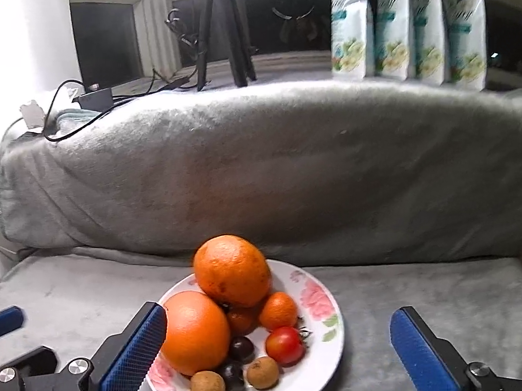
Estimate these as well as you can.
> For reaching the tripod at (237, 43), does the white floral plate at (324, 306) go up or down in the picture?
up
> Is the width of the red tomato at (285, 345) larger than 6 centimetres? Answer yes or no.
No
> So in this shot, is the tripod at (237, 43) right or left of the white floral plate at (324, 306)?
left
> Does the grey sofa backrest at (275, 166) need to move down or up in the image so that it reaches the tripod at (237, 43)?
up
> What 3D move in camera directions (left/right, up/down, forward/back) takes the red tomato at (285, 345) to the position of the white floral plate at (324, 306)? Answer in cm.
right by 3.5 / up by 2.5 / forward by 3.1
